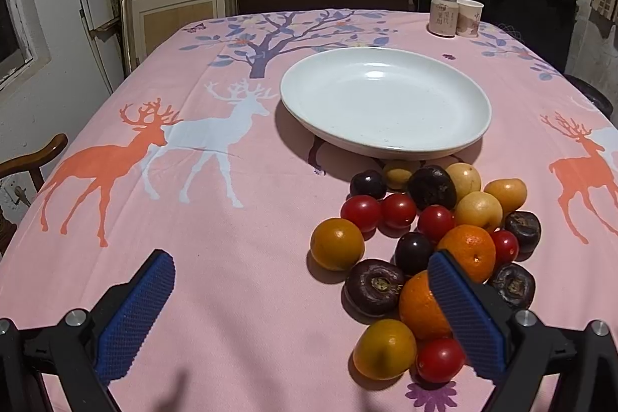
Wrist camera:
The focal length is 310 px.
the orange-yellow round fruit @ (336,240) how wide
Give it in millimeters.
About 37 millimeters, judging by the image.

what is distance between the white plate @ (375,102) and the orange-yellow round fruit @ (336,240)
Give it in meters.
Just about 0.227 meters.

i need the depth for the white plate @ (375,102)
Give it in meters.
I'd say 0.375 meters.

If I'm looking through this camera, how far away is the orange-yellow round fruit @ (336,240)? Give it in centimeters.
Looks like 20.4 centimeters.

